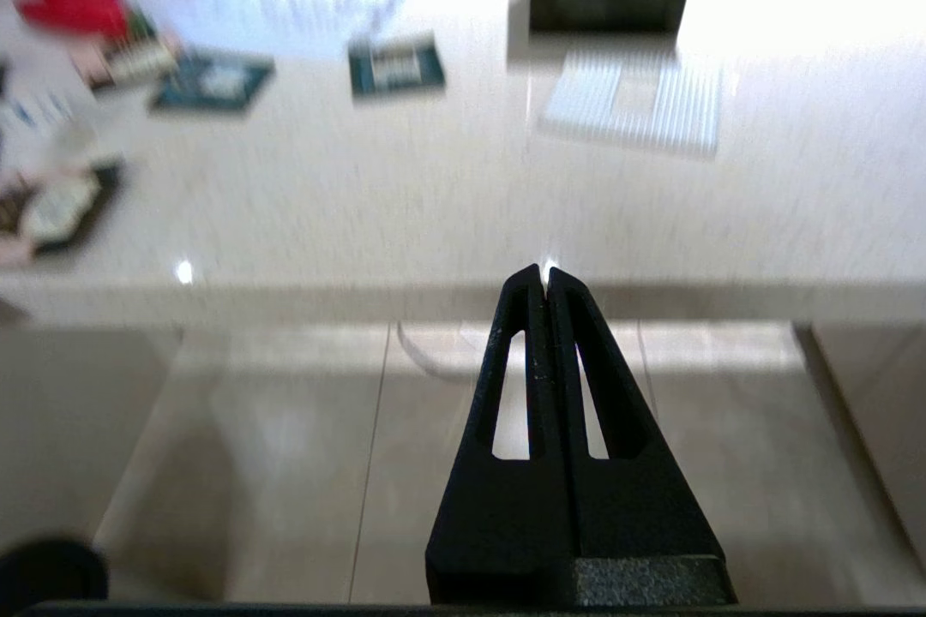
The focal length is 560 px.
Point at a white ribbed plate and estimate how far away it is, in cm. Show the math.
Pixel: (676, 122)
Edge pixels: (557, 85), (718, 108)
Apparent size = √((718 − 557)² + (108 − 85)²) = 163 px
Actual size ≈ 12.1 cm
Distance from the camera = focal length × actual size / apparent size = 560 × 12.1 / 163 = 41.6 cm
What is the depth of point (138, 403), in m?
1.19
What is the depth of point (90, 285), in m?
0.29
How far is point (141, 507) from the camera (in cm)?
111.9
